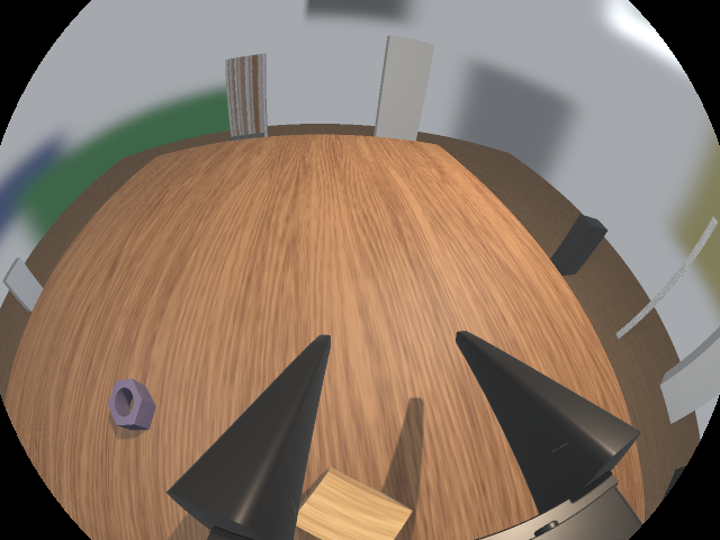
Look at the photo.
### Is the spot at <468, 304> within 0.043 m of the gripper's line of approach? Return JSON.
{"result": false}

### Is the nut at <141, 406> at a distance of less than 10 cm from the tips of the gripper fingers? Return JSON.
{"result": false}

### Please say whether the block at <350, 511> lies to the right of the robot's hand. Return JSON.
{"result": false}

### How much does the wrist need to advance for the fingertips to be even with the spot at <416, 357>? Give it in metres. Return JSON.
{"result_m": 0.025}

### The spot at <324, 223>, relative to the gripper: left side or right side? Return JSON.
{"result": "left"}

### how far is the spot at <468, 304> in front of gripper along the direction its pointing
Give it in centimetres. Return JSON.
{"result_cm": 6.7}

